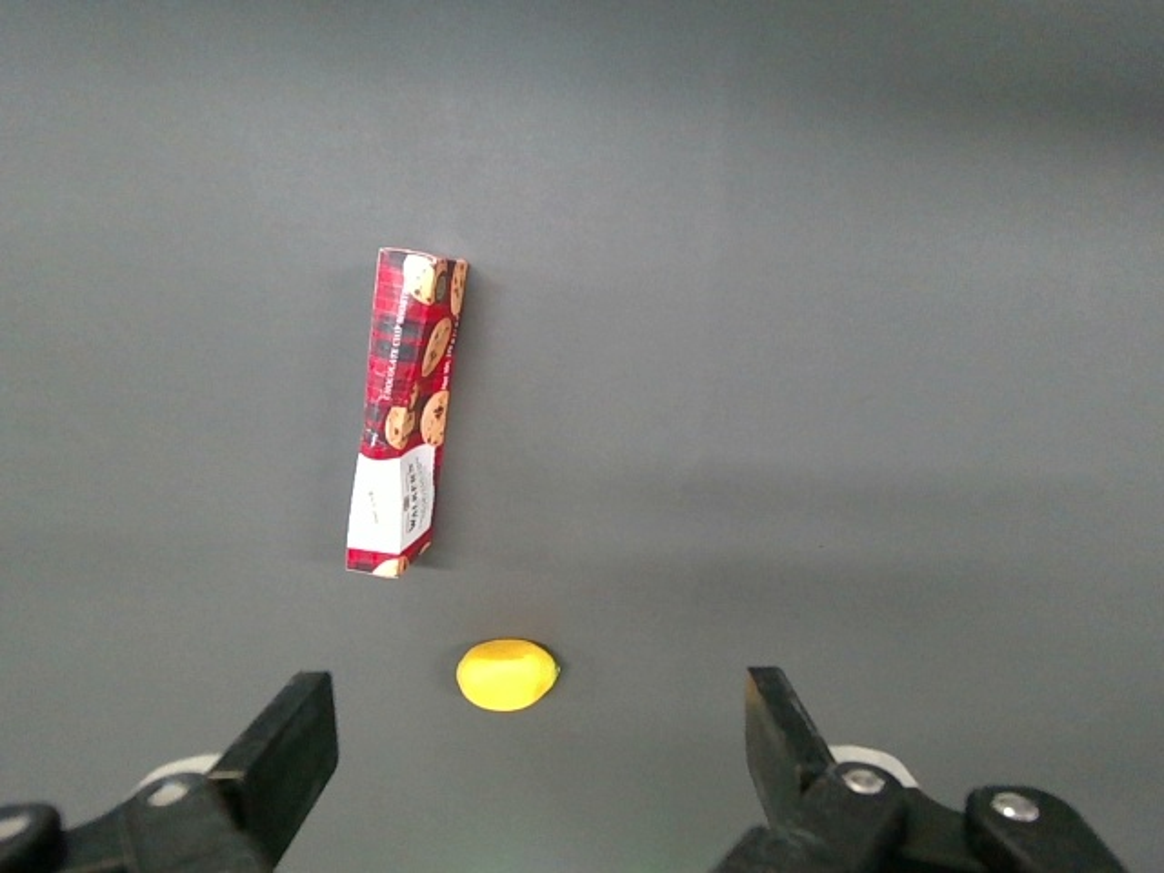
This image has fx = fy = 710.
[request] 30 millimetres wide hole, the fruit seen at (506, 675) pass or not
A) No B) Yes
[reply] A
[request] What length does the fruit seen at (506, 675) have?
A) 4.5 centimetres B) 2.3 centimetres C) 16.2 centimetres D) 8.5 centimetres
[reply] D
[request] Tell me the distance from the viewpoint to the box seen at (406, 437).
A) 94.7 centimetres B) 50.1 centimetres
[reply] B
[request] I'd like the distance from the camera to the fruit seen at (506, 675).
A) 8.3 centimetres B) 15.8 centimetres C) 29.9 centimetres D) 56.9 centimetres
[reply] D
